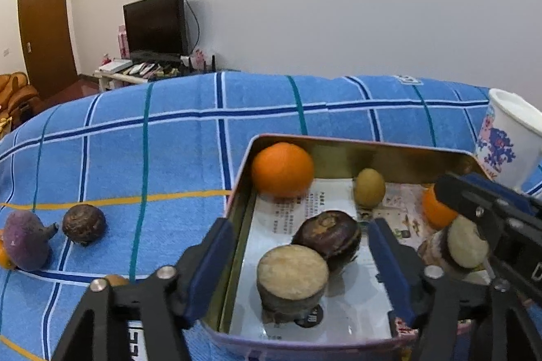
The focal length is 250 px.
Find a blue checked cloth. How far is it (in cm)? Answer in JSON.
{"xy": [142, 144], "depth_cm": 20.7}
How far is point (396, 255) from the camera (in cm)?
8.2
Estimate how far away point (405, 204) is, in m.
0.20
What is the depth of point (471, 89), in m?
0.32
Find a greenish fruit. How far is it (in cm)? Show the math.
Location: (370, 187)
Opposite edges: (369, 168), (369, 210)
Size in pixels = 210 - 168 = 42 px
Actual size ≈ 3.4 cm
Distance from the camera = focal length * actual size / size in pixels = 250 * 3.4 / 42 = 20.2 cm
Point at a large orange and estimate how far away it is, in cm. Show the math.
Location: (282, 169)
Opposite edges: (282, 141), (282, 199)
Size in pixels = 199 - 141 = 58 px
Actual size ≈ 4.2 cm
Distance from the camera = focal length * actual size / size in pixels = 250 * 4.2 / 58 = 18.1 cm
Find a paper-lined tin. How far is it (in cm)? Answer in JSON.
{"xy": [235, 206], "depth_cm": 14.9}
